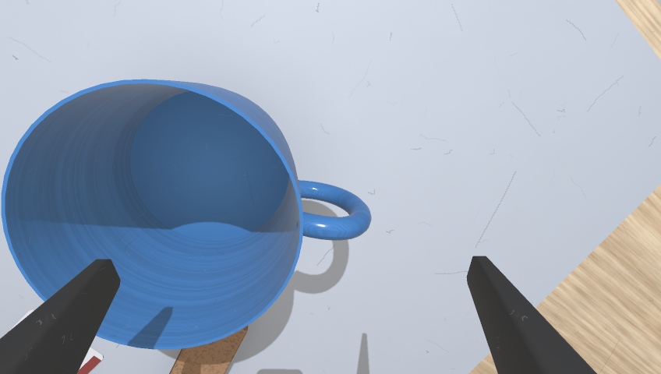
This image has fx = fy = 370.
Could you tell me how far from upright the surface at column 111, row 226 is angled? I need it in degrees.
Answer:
2
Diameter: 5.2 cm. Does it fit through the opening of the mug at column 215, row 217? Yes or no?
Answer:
Yes.
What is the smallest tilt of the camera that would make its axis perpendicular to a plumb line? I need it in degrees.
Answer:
73
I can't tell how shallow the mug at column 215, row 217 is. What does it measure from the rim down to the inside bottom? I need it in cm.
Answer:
9.3
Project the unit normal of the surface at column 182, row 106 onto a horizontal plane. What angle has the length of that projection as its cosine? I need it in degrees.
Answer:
90
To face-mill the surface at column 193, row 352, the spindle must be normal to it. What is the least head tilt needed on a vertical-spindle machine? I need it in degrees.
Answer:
0
